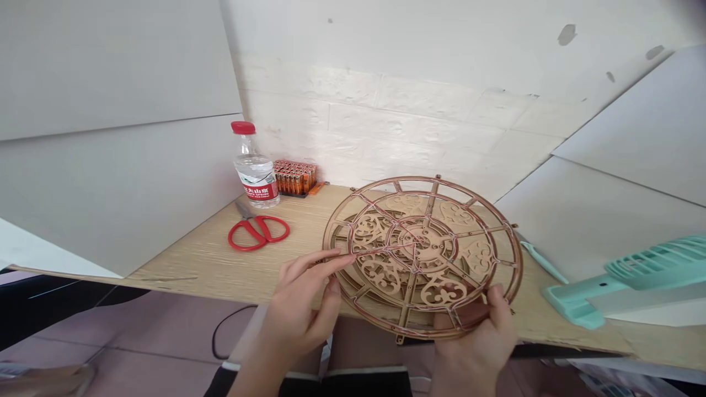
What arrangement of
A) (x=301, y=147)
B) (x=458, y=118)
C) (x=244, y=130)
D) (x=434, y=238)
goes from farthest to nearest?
(x=301, y=147)
(x=458, y=118)
(x=244, y=130)
(x=434, y=238)

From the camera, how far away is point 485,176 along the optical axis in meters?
0.479

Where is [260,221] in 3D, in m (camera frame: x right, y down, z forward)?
(-0.197, 0.063, 0.356)

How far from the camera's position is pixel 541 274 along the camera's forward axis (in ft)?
1.098

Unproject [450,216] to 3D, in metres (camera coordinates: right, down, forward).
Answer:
(0.135, 0.035, 0.251)

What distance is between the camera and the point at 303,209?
416 millimetres

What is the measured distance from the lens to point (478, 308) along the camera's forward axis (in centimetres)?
22.8

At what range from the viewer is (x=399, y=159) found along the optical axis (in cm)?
46.3

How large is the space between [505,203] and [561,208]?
0.102 meters

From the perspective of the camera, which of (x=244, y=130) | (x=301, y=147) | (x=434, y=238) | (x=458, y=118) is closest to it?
(x=434, y=238)

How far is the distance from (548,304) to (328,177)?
22.21 inches

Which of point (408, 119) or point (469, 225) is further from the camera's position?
point (408, 119)

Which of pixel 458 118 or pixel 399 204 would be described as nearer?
pixel 399 204

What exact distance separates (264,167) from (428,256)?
0.337 meters

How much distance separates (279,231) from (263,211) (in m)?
0.088

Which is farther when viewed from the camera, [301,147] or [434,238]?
[301,147]

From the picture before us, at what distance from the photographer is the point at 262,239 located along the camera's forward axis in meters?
0.315

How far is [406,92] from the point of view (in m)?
0.350

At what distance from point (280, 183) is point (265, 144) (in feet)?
0.526

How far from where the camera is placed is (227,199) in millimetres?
399

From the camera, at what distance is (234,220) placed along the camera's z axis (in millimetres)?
352

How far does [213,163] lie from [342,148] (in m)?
0.287

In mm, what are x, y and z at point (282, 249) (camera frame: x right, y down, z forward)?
(-133, 120, 309)
